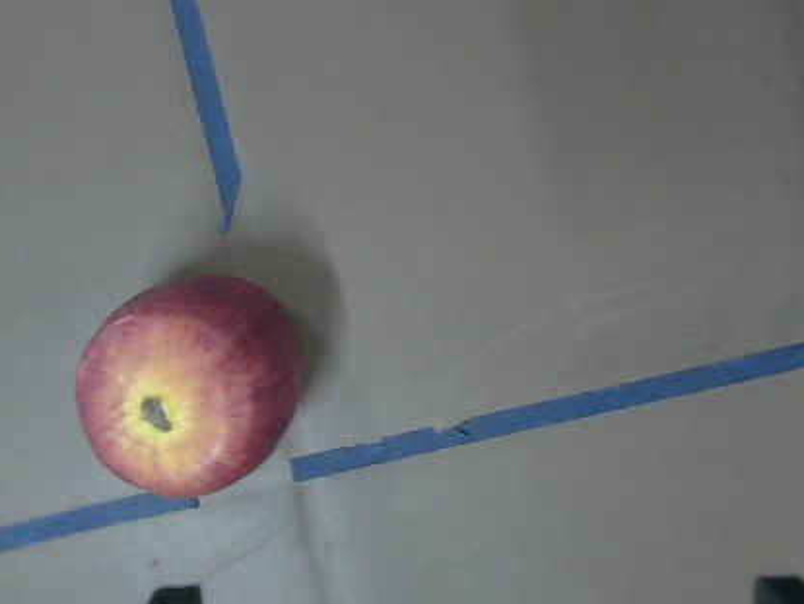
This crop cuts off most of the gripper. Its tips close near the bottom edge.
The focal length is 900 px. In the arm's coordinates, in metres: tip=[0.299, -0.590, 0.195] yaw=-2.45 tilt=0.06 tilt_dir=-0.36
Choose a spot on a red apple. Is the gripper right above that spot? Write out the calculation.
Red apple: pixel (193, 373)
Spot straight below the gripper: (452, 394)
Offset right in the picture ≈ -0.084 m
Offset up in the picture ≈ 0.020 m
Picture right, in the arm's axes = (cos(yaw), sin(yaw)) = (cos(-2.45), sin(-2.45)) = (-0.770, -0.638)
Picture up, in the arm's axes = (-sin(yaw), cos(yaw)) = (0.638, -0.770)
Move = offset right × picture right + offset up × picture up = -0.084 × (-0.770, -0.638) + 0.020 × (0.638, -0.770) = (0.077, 0.038) m
Target = tip + move = (0.299, -0.590) + (0.077, 0.038) = (0.376, -0.552) m
Length of the move = √(0.077² + 0.038²) = 0.086 m
Lined up (within 0.02 m)? 0.086 ≥ 0.02, so no
